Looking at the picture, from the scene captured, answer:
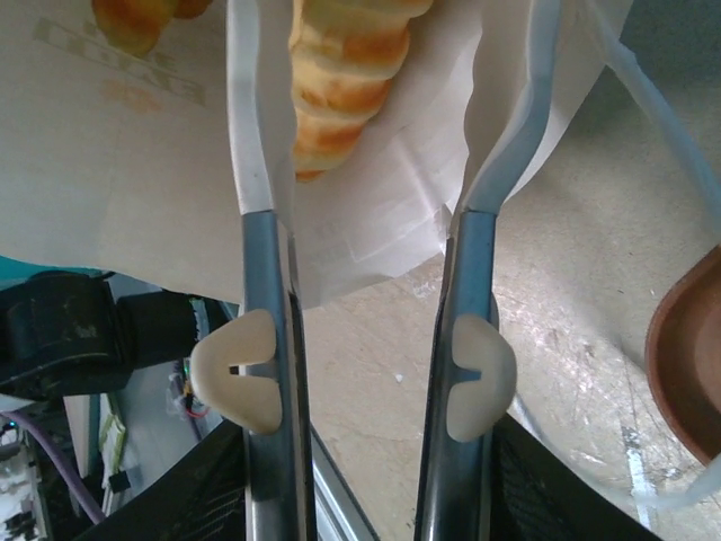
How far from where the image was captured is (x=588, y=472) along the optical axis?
158mm

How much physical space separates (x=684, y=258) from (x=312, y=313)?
19.6 cm

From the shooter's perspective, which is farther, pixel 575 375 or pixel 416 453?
pixel 416 453

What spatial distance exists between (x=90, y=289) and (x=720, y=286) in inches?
14.10

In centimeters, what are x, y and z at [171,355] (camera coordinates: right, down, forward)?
(-15.6, 7.2, 36.4)

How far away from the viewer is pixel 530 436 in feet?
0.249

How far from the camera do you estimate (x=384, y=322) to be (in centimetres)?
22.9

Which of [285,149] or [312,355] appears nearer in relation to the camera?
[285,149]

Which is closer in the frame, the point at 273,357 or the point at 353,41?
the point at 273,357

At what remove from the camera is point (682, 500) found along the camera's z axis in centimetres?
13.7

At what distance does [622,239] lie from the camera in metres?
0.142

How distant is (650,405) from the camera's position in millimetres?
141

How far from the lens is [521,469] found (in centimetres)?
6.9

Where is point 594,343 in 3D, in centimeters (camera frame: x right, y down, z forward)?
(8.1, 2.6, 15.2)

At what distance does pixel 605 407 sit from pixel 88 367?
31.5cm

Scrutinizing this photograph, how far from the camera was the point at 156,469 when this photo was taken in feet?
1.887

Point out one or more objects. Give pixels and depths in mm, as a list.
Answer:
- fake bread (344, 68): 124 mm

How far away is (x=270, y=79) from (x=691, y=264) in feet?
0.421
